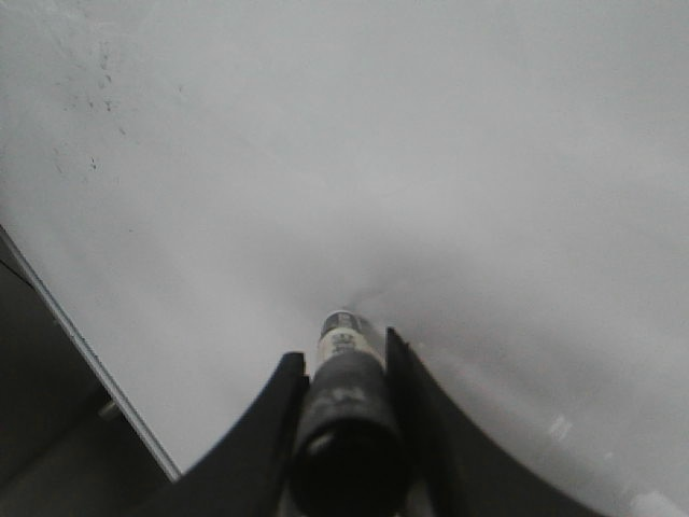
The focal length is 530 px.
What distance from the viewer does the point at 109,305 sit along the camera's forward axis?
377 mm

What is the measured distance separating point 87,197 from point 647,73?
31.8 cm

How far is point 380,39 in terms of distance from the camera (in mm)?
175

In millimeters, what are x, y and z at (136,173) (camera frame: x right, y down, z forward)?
(-113, -40, 293)

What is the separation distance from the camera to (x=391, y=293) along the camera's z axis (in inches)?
7.86

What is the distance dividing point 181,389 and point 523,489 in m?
0.30

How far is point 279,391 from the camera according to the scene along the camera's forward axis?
3.64 inches

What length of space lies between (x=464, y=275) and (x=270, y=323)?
107 millimetres

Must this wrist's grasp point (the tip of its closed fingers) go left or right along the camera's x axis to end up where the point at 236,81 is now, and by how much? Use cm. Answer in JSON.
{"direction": "left", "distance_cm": 4.6}

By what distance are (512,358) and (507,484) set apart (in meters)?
0.11

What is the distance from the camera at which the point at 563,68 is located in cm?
14.7

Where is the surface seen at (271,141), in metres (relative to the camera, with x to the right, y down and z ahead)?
(-0.028, -0.043, 0.216)

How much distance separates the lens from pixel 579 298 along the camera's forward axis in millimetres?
157

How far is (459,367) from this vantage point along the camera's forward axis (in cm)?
19.0

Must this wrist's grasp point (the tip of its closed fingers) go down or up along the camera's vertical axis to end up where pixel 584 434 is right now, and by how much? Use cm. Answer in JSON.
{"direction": "down", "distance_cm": 2.6}

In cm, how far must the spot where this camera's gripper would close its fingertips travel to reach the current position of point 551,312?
7.8

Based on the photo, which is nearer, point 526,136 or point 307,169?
point 526,136

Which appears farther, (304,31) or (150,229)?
(150,229)

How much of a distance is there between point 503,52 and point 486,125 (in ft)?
0.07

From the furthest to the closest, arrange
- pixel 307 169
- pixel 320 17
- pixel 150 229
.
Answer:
pixel 150 229
pixel 307 169
pixel 320 17

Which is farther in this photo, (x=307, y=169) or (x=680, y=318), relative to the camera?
(x=307, y=169)

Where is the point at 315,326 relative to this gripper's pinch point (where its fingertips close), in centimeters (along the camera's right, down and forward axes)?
(-1.4, 0.3, 11.2)

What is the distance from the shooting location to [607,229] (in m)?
0.15

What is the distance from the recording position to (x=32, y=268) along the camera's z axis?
468mm

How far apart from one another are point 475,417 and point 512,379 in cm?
2.6

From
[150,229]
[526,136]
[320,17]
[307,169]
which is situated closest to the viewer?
[526,136]

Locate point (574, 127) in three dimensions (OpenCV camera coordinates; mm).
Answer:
(65, -33, 148)
